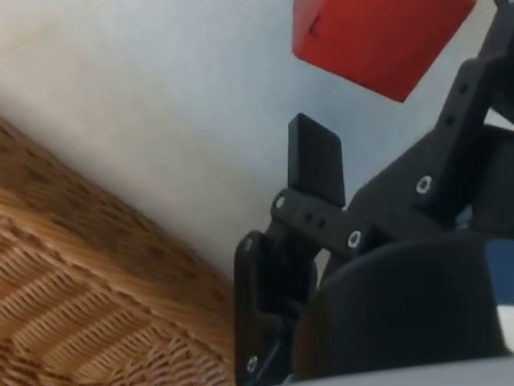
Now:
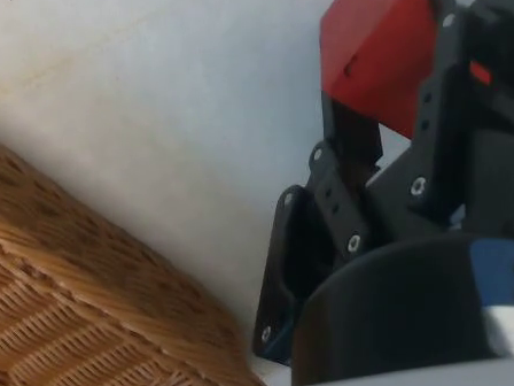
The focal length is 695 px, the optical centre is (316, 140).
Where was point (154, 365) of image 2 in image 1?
[152, 332]
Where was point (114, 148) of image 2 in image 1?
[102, 115]
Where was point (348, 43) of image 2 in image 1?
out of view
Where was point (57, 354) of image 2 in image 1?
[58, 321]
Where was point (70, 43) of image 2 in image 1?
[52, 9]
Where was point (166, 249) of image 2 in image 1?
[159, 216]
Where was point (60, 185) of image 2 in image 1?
[52, 153]
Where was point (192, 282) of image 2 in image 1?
[186, 248]
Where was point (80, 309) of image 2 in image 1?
[71, 271]
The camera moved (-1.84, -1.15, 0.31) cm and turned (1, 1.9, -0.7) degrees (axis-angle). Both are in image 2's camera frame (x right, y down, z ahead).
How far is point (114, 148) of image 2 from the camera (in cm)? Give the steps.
Match in image 1: (102, 115)
Lens distortion: small
Without the rotation = (102, 115) rotated by (-1, -1.9, 0.7) degrees = (77, 124)
Disparity in x = 77 − 114 = -37 px
Pixels from centre = 77 − 316 = -239 px
Depth = (focal length × move right − pixels from centre × move ahead) / disparity = (695 × (-1.84) − (-239) × 0.31) / (-37) = (-1278.8 − (-74.09)) / (-37) = -1204.71 / (-37) = 32.6 cm
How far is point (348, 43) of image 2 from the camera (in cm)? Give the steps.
Match in image 1: out of view, so can't triangulate
Estimated depth ≈ 24.5 cm
